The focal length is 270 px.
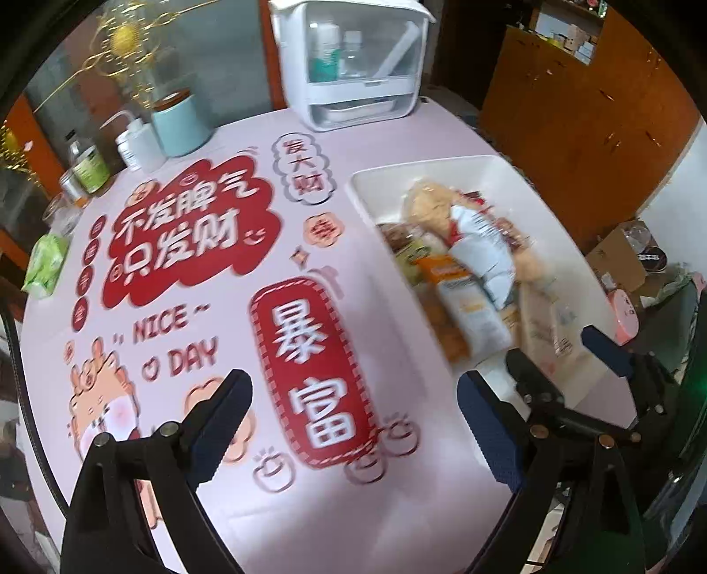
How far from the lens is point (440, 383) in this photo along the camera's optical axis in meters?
0.209

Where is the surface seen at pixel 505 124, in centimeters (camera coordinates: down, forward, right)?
(-129.8, 146.0, 114.4)

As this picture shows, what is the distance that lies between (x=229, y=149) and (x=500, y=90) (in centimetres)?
202.2

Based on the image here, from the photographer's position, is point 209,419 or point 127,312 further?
point 127,312

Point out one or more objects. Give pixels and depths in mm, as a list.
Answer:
- bin (398, 177): 301 mm

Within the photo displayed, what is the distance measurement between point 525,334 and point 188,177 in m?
0.576

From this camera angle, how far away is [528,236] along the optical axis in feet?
1.049

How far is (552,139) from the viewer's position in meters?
1.164

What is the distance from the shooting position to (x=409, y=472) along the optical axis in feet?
0.750

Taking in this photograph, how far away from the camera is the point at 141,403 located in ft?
0.789

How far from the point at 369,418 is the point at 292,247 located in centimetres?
22.4

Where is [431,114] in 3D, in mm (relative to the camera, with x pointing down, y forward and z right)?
(-443, 521, 193)

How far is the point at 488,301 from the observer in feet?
0.806

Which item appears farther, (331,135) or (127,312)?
(331,135)

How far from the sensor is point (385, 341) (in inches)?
11.34

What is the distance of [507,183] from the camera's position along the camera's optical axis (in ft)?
1.055

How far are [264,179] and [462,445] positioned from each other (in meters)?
0.462

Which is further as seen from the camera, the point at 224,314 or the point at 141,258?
the point at 141,258
